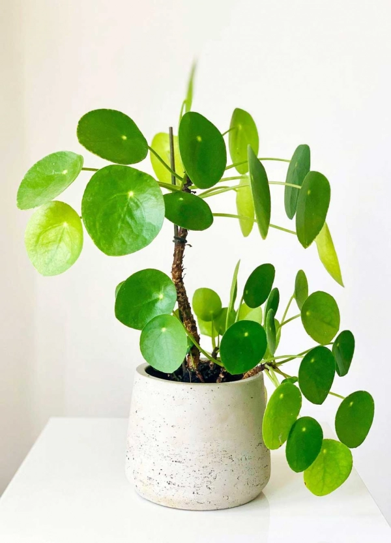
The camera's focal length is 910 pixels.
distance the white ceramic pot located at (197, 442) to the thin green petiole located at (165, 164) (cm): 27.2
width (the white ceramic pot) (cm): 14.2
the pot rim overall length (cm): 13.2
